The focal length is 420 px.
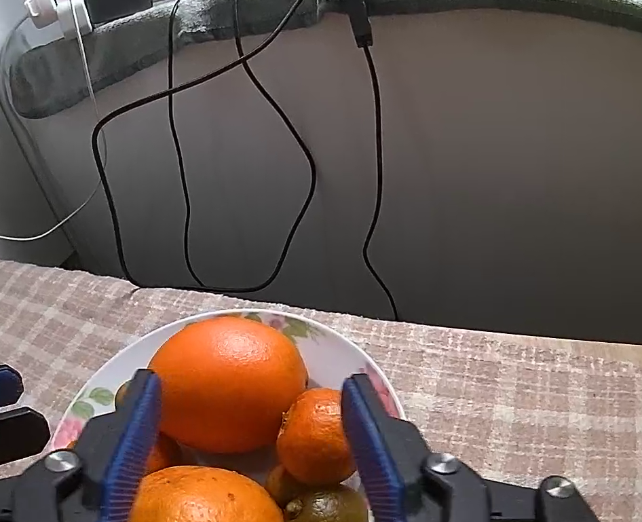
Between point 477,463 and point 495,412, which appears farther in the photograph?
point 495,412

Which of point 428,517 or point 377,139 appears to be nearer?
point 428,517

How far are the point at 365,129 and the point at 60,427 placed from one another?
30.2cm

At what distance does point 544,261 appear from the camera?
34.4 centimetres

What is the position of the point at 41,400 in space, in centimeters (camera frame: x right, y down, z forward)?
(-19.1, 9.7, 23.0)

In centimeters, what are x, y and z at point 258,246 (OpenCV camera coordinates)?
(-6.8, -1.6, 45.0)

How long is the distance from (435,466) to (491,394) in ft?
0.504

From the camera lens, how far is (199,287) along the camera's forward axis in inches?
20.91

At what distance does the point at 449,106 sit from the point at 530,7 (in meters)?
0.102

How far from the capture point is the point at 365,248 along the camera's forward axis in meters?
0.365

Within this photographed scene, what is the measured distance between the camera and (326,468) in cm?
13.9

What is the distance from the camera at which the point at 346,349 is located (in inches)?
8.14

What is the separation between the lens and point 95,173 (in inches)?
17.95

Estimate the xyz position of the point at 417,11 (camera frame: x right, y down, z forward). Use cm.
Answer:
(7.4, -17.2, 24.9)

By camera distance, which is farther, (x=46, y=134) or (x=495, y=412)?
(x=46, y=134)

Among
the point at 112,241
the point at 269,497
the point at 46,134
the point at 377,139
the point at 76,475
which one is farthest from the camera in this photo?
the point at 112,241

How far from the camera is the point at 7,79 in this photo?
391 millimetres

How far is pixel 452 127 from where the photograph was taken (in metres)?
0.302

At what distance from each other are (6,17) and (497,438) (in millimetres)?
703

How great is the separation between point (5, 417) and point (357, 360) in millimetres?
157

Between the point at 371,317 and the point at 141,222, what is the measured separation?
0.301 meters

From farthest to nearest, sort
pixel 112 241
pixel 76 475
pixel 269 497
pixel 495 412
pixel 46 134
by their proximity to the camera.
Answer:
pixel 112 241 > pixel 46 134 > pixel 495 412 > pixel 269 497 > pixel 76 475

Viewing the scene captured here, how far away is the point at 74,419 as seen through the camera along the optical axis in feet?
0.607
